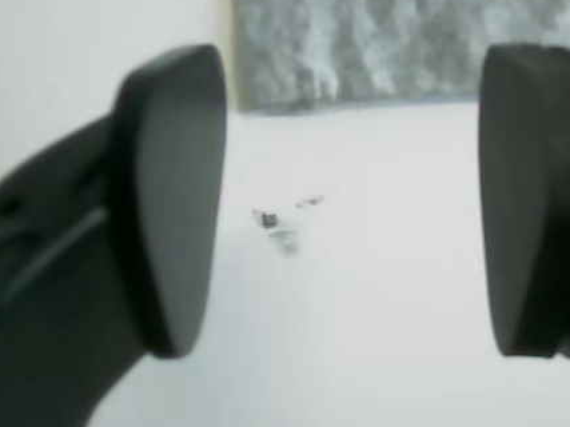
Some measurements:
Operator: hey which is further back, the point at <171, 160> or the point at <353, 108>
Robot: The point at <353, 108> is the farther one.
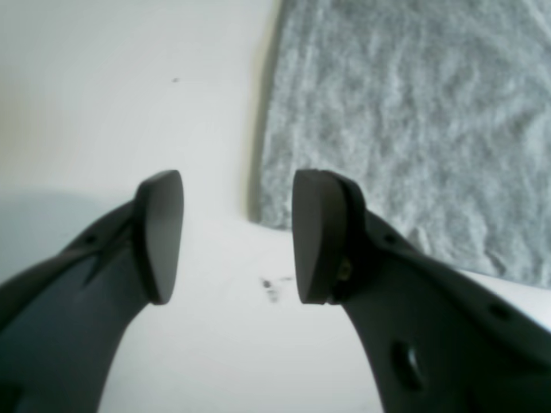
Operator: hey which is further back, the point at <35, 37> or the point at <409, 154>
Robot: The point at <409, 154> is the farther one.
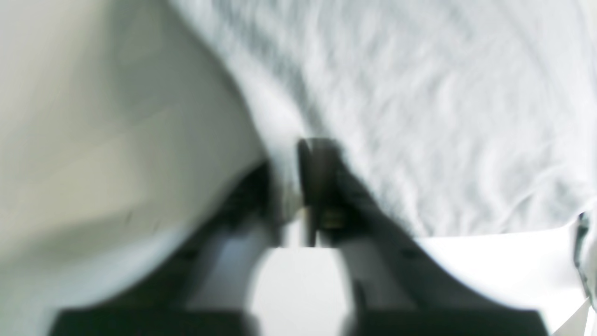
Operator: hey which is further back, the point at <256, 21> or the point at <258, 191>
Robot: The point at <256, 21> is the farther one.
